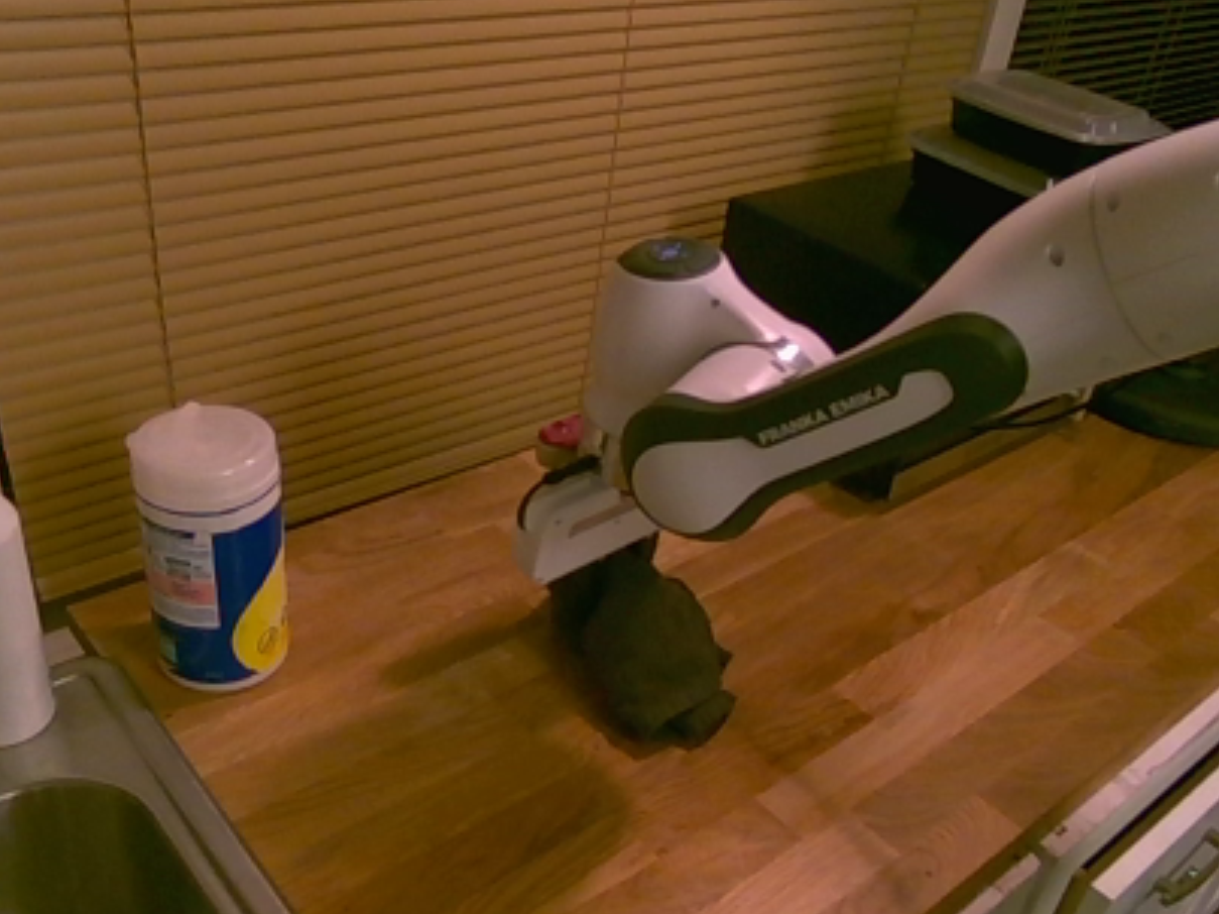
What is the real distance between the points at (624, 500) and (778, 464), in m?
0.229
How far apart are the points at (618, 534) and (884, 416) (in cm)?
31.2
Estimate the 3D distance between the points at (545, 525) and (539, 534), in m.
0.010
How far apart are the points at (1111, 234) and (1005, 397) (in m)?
0.092
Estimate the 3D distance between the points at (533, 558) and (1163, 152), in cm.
48.1
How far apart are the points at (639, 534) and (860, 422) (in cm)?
31.0
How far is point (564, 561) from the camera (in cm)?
90.8
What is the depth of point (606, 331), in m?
0.816
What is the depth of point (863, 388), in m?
0.652
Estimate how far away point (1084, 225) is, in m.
0.601
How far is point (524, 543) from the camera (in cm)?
89.6
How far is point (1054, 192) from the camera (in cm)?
63.0
